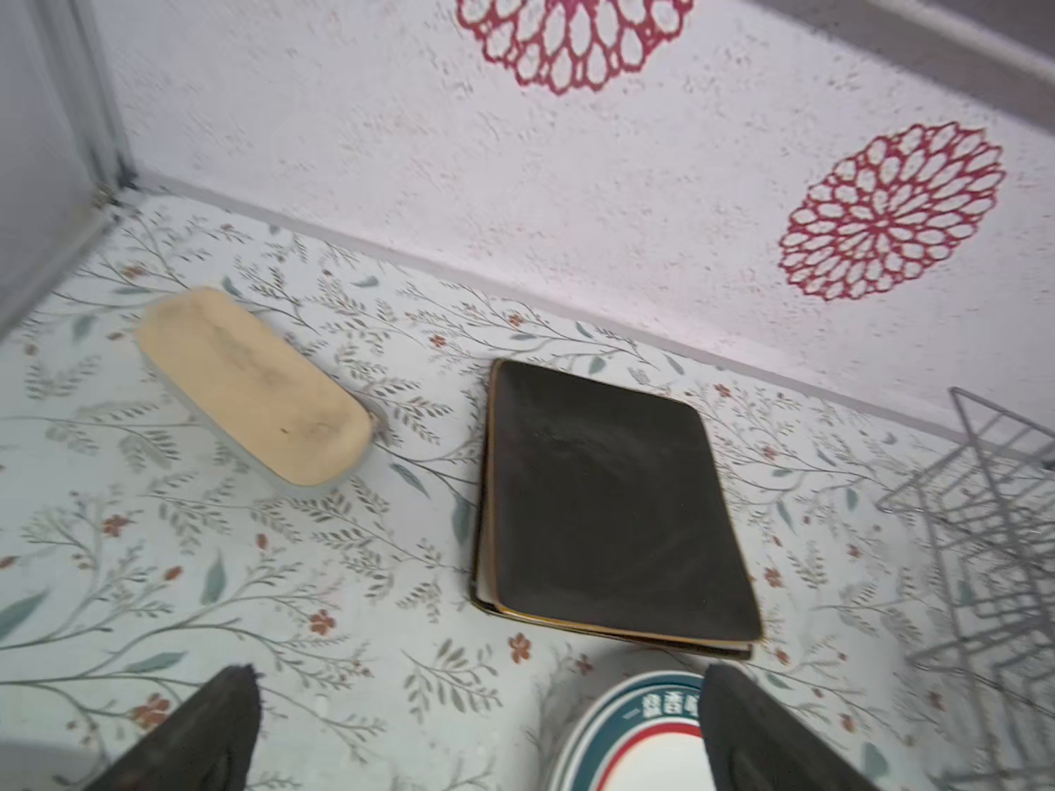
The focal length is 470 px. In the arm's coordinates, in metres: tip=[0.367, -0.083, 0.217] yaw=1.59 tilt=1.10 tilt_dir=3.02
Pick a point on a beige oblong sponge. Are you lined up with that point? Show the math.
Beige oblong sponge: at (244, 378)
Where the gripper would land if it went straight down: (373, 754)
Gap right in the image: about -0.111 m
Gap up in the image: about 0.195 m
Image right, in the arm's axes = (cos(yaw), sin(yaw)) = (cos(1.59), sin(1.59)) = (-0.019, 1.000)
Image up, in the arm's axes = (-sin(yaw), cos(yaw)) = (-1.000, -0.019)
Move = gap right * image right + gap up * image up = -0.111 * (-0.019, 1.000) + 0.195 * (-1.000, -0.019) = (-0.193, -0.115) m
Target = tip + move = (0.367, -0.083) + (-0.193, -0.115) = (0.174, -0.198) m
Length of the move = sqrt((-0.193)^2 + (-0.115)^2) = 0.225 m
Lined up (within 0.02 m)? 0.225 >= 0.02, so no
